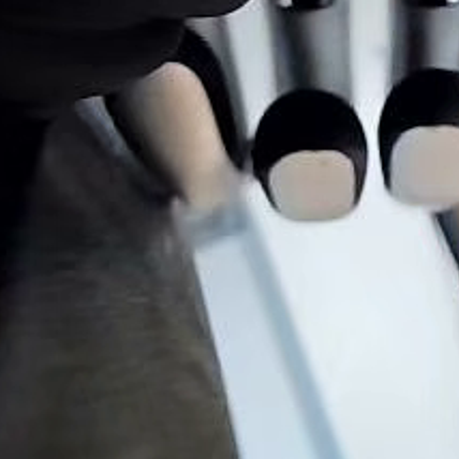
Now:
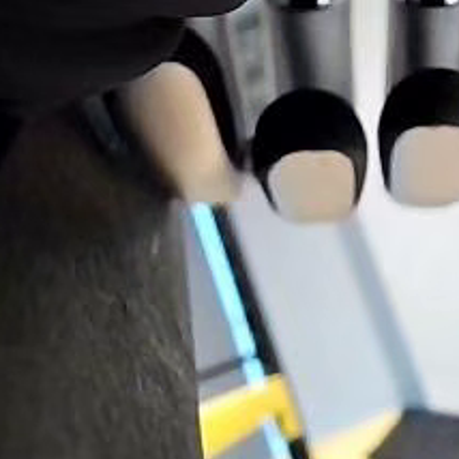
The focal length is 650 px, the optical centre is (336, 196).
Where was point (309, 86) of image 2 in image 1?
on the gripper
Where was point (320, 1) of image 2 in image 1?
on the gripper
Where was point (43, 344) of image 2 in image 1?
on the gripper
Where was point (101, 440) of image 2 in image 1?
on the gripper
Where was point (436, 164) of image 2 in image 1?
moved
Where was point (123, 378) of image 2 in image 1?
on the gripper
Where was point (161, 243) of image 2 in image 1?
on the gripper
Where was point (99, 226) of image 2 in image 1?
on the gripper
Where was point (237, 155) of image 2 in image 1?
on the gripper
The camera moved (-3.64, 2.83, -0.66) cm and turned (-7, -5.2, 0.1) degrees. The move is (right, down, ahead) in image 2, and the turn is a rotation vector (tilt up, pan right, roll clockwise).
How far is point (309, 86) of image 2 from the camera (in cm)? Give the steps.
Same point in image 1: it moves with the camera, so can't triangulate
Depth by eye ~ 12.3 cm
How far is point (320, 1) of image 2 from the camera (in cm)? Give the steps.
Same point in image 1: it moves with the camera, so can't triangulate
Depth by eye ~ 10.9 cm
